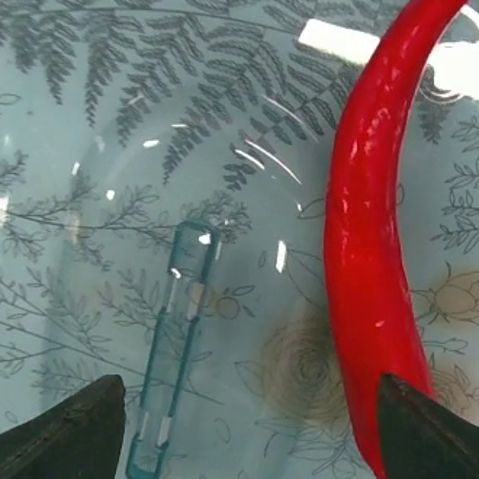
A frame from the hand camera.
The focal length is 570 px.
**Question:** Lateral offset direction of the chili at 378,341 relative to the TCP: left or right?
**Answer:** Right

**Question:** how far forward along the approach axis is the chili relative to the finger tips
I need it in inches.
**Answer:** 0.7 in

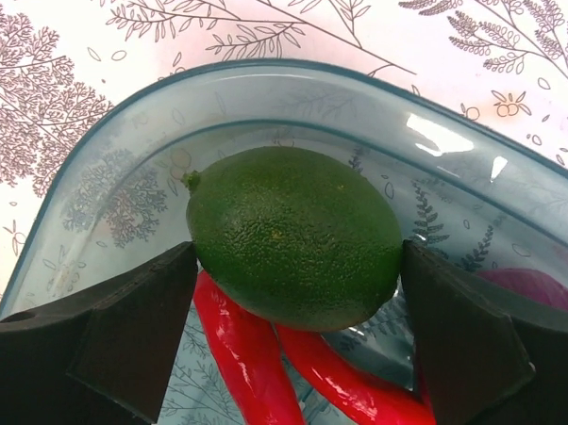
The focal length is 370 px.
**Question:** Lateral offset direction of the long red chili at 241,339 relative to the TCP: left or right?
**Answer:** Left

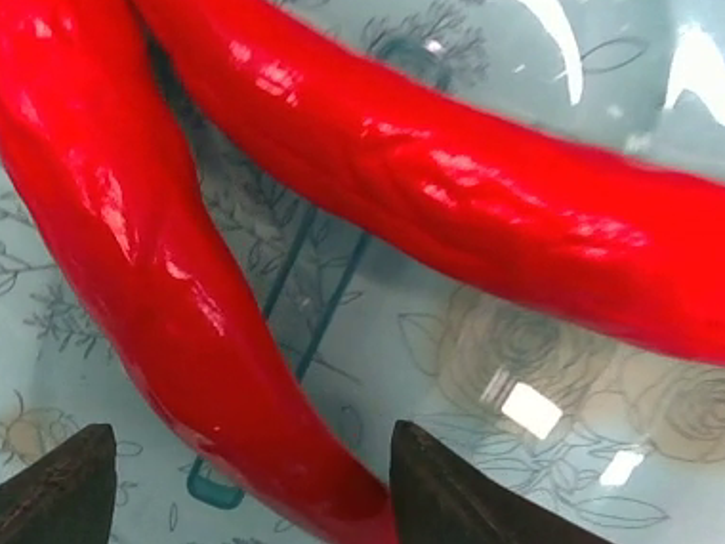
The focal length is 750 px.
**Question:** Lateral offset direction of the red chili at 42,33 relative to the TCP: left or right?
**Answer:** Left

